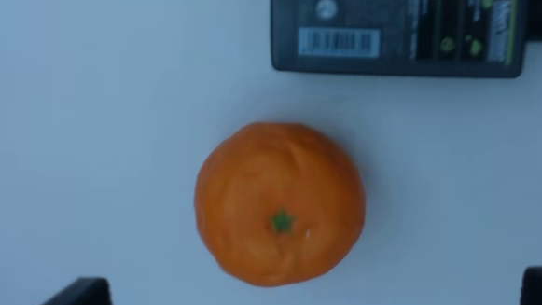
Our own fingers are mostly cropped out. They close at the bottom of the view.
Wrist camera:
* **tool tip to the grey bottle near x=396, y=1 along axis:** 143 millimetres
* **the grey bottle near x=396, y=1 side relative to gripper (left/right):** Right
